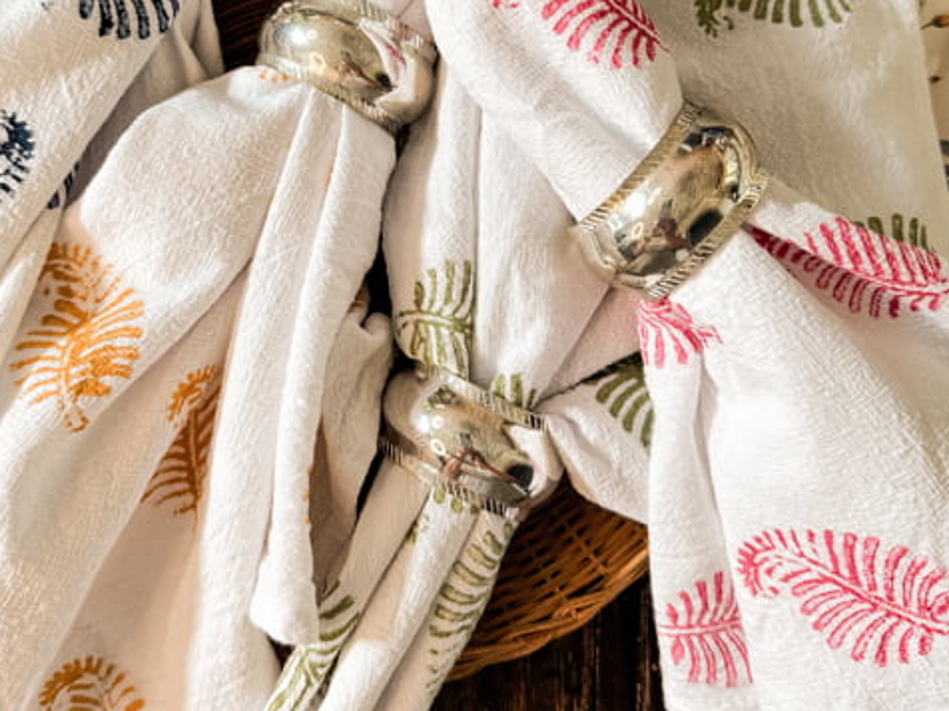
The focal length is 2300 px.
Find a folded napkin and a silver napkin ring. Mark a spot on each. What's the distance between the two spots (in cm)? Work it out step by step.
Folded napkin: pixel (198, 383), depth ≈ 56.4 cm
Silver napkin ring: pixel (674, 206), depth ≈ 52.4 cm
Difference across the image ≈ 12.1 cm
Depth difference = 56.4 - 52.4 = 4.0 cm
Straight-line distance = sqrt(difference across the image^2 + depth difference^2) = sqrt(12.1^2 + 4.0^2) = 12.7 cm
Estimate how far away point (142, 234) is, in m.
0.558
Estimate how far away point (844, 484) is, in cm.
53.0
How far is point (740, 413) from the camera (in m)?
0.546
